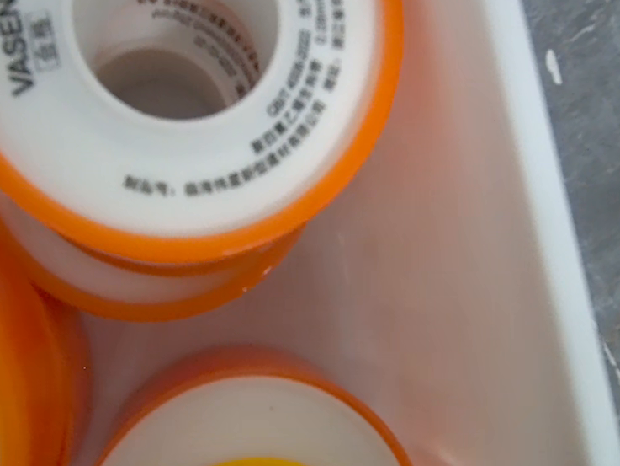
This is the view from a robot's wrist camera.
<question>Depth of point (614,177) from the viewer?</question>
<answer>Approximately 16.0 centimetres</answer>
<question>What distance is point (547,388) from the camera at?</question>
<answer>Approximately 8.7 centimetres</answer>
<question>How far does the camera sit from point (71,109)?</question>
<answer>Approximately 7.7 centimetres</answer>
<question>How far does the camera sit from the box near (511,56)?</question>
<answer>Approximately 8.0 centimetres</answer>
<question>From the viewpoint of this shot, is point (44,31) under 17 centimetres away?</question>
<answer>Yes</answer>
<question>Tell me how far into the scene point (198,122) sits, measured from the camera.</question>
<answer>Approximately 8.2 centimetres</answer>
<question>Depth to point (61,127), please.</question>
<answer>Approximately 7.7 centimetres</answer>
